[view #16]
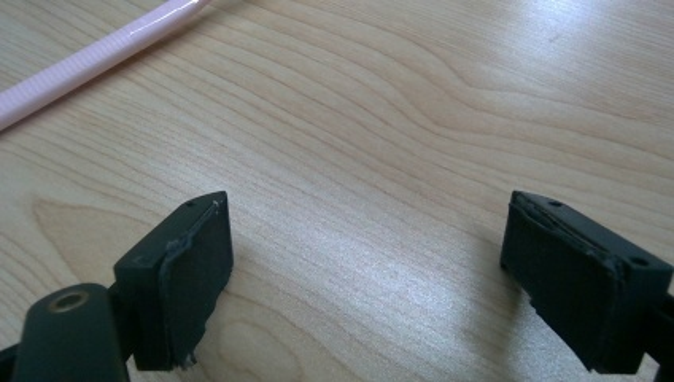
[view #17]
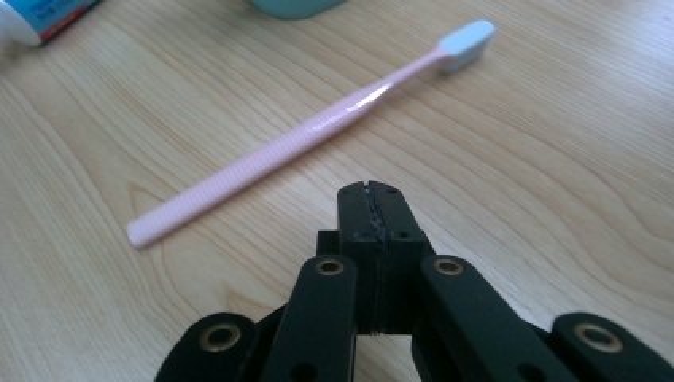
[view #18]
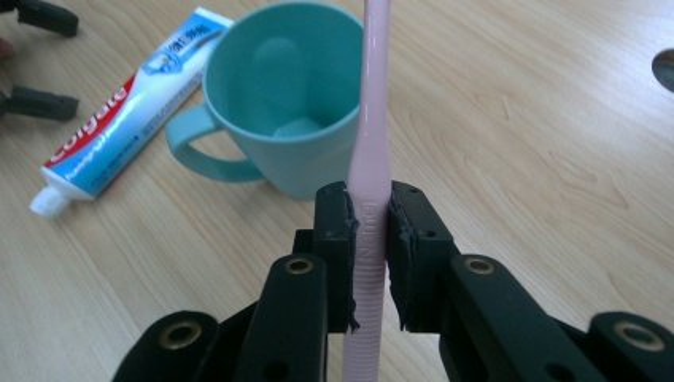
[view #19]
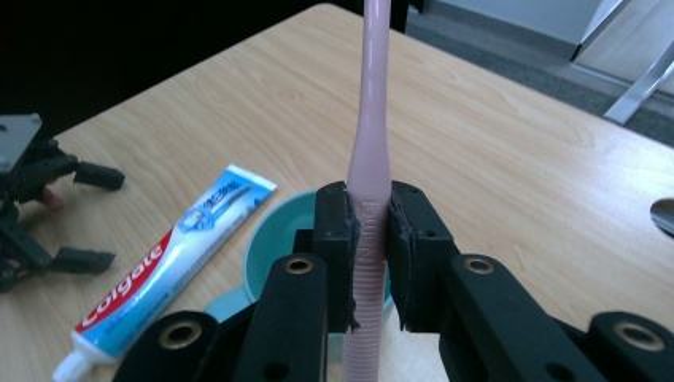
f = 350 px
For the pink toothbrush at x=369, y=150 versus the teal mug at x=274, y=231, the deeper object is the teal mug.
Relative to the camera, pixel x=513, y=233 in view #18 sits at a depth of 23.3 cm.
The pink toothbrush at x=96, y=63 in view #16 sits 13.6 cm from the camera.
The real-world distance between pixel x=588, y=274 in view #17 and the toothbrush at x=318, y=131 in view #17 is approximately 11.7 cm.
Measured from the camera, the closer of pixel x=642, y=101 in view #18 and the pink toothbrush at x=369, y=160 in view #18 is the pink toothbrush at x=369, y=160 in view #18.
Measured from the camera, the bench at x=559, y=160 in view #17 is 14.5 cm away.
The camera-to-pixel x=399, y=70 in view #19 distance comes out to 44.7 cm.
